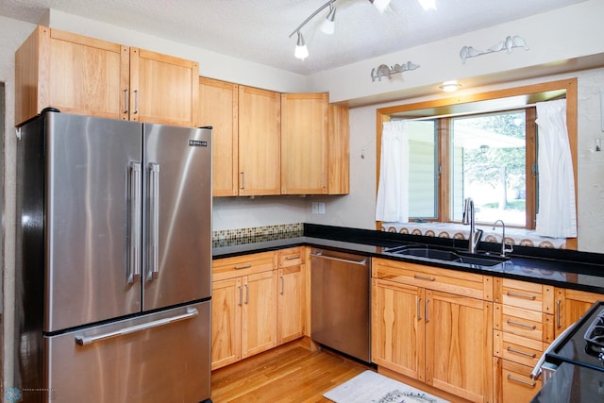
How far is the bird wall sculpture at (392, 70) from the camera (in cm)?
304.0
